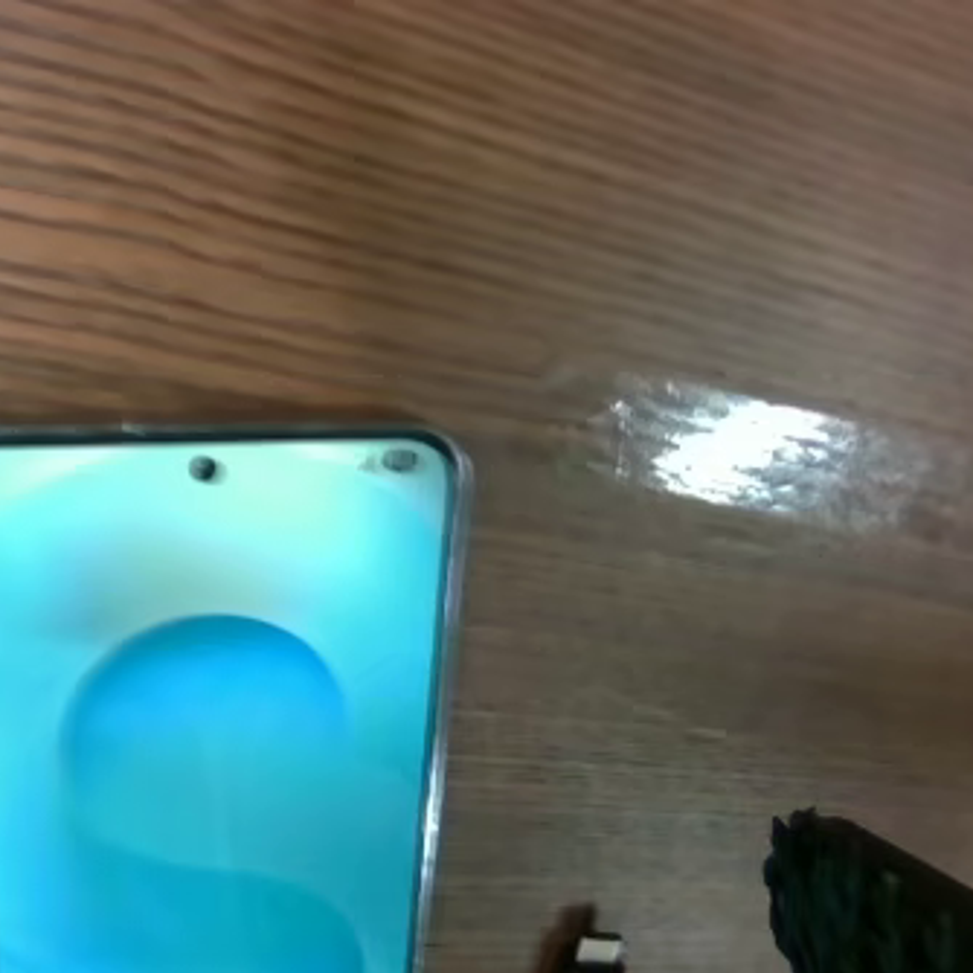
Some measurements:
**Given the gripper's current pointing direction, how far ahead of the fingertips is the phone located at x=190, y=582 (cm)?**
About 3.8cm

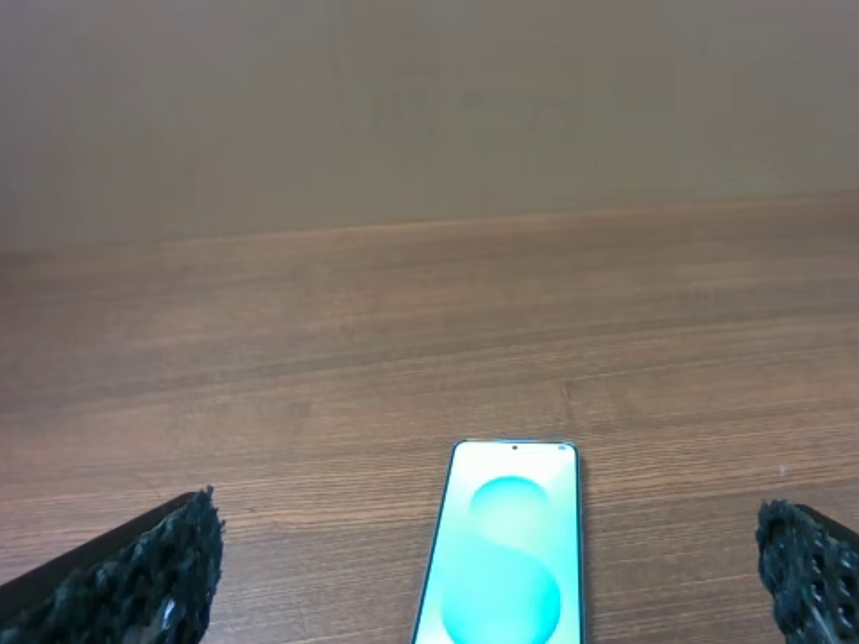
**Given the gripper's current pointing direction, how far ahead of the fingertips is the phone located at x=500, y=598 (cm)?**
About 10.2cm

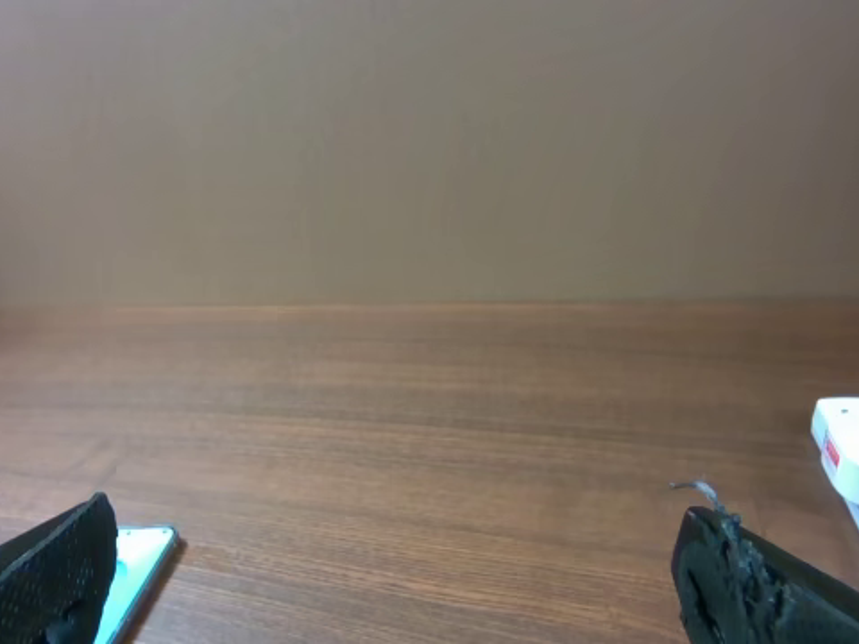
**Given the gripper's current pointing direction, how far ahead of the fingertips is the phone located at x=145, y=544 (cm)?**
About 19.2cm

